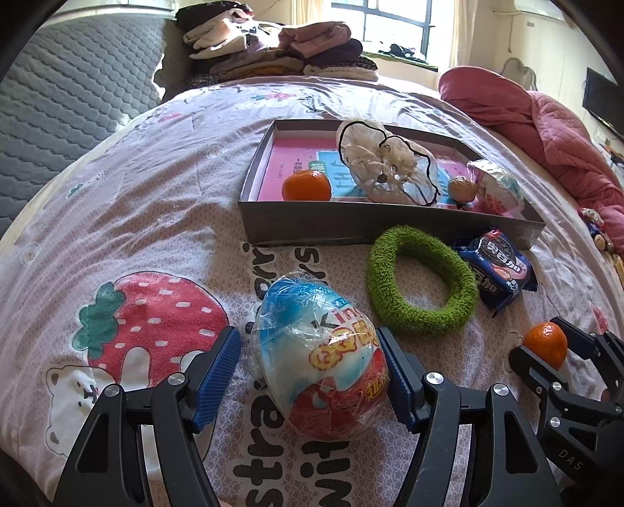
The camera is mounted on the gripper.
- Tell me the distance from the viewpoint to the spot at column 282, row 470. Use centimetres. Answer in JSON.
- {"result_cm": 8.0}
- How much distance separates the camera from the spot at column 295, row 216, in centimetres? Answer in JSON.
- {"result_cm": 15.8}
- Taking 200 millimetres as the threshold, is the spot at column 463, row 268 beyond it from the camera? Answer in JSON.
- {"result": false}
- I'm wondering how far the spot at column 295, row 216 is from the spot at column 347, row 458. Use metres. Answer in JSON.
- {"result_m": 0.146}
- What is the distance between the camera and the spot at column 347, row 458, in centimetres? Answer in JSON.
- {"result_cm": 8.6}
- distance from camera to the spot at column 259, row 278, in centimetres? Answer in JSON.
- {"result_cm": 14.6}
